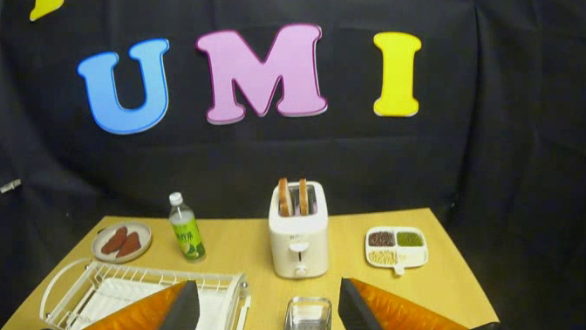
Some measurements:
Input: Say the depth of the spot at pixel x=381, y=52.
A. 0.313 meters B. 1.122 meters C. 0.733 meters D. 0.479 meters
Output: C
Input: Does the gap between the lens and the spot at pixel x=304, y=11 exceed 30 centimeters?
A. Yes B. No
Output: A
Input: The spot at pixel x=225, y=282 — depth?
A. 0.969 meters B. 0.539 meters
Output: B
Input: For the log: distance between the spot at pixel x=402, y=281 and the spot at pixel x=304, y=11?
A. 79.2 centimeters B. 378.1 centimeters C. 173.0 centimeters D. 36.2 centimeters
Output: A
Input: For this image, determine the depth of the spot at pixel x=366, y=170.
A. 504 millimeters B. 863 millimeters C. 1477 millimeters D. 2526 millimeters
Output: B
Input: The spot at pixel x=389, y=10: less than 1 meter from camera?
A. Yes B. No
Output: A
